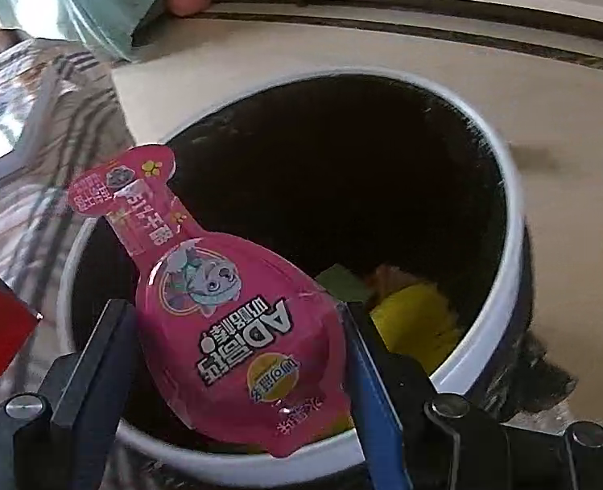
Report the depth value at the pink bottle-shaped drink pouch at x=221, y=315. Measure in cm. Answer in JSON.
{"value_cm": 11.1}
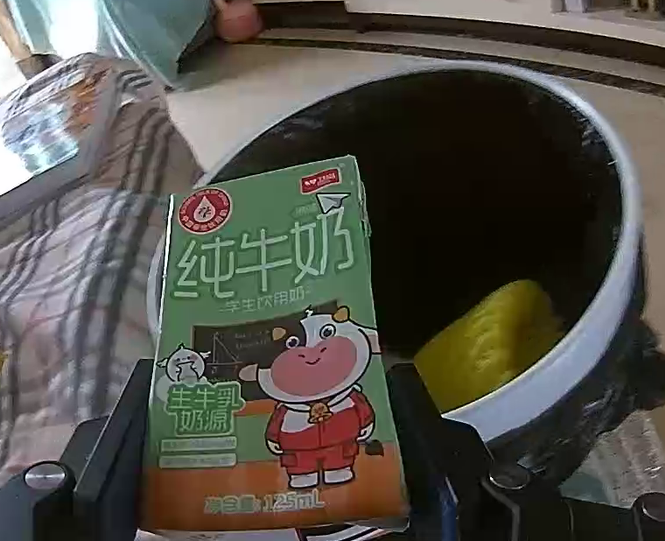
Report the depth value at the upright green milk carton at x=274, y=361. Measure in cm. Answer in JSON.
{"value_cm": 9.9}
